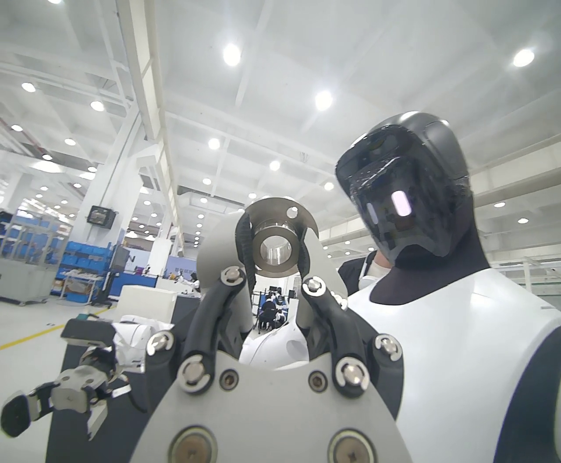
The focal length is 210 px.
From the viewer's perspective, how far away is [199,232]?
809.7 cm

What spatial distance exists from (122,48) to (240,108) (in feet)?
8.18

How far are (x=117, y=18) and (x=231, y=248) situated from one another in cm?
554.8

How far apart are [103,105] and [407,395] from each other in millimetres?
6529

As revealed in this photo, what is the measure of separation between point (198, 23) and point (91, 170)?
5089 millimetres

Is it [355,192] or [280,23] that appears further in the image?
[280,23]

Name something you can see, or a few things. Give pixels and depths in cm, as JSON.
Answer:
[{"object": "flange", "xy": [280, 211], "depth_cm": 13.5}]

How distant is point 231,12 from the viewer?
11.083 ft

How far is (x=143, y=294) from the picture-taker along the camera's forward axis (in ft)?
3.75

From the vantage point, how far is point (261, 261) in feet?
0.44

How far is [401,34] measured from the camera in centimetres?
322.8

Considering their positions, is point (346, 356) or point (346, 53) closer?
point (346, 356)

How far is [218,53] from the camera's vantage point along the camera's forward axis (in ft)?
13.07

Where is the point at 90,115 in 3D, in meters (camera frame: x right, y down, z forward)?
(-4.482, -2.904, 4.796)

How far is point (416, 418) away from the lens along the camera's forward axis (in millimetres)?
171

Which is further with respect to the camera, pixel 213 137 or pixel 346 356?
pixel 213 137

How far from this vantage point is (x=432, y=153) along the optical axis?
25.5 centimetres

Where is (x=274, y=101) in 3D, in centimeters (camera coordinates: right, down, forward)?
(2.0, -299.1, 462.8)
